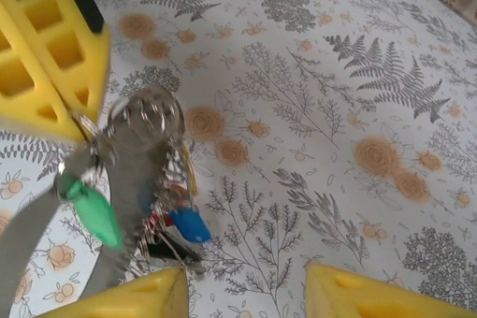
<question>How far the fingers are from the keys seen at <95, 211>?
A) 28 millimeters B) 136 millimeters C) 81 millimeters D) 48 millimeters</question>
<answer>C</answer>
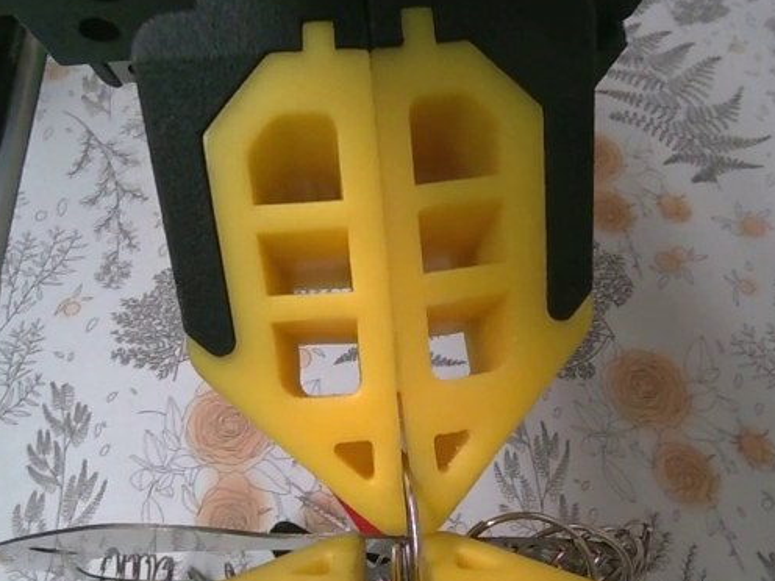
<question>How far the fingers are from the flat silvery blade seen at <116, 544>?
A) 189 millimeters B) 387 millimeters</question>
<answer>A</answer>
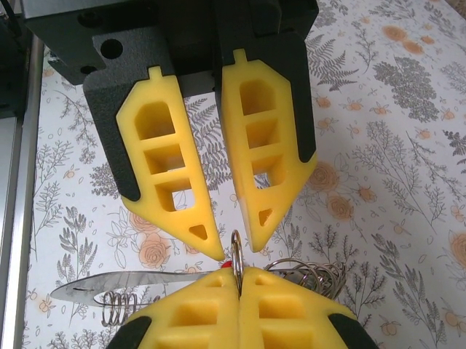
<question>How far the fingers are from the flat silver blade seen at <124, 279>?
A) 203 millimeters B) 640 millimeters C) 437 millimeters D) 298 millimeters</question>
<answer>A</answer>
